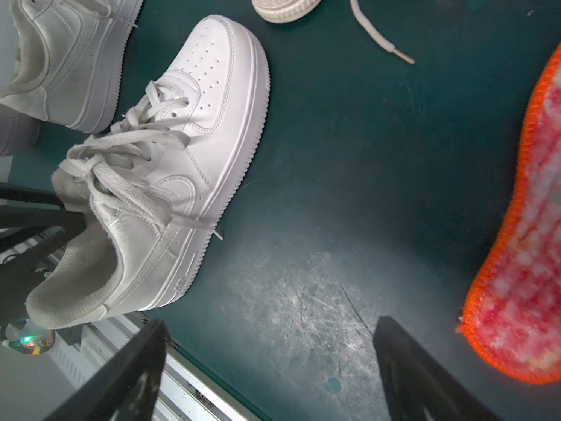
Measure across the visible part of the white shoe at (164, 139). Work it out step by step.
Physical size ≈ 25.2 cm
Opposite edges: (83, 322), (219, 16)
Apparent size = √((219 - 83)² + (322 - 16)²) = 335 px
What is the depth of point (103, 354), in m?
0.33
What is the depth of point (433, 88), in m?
0.18
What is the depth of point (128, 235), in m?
0.18
